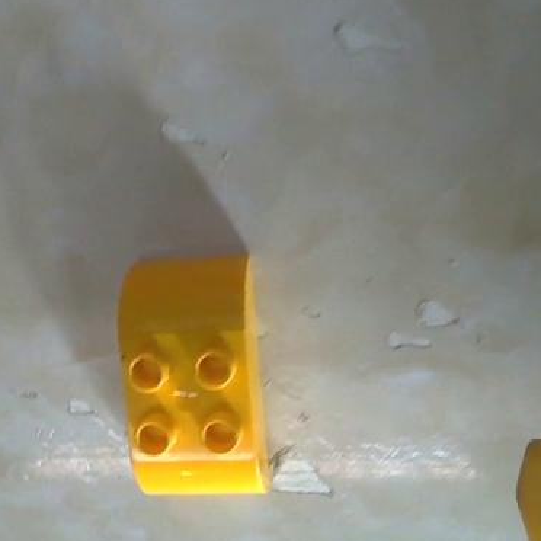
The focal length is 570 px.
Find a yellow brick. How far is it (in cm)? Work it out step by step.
Location: (186, 320)
Opposite edges: (181, 260), (201, 493)
Span in the image = sqrt((201 - 181)^2 + (493 - 260)^2) = 234 px
Real span ≈ 5.8 cm
Depth = focal length * real span / span in the image = 570 * 5.8 / 234 = 14.1 cm
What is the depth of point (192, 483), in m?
0.140
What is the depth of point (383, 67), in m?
0.142
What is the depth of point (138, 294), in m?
0.139
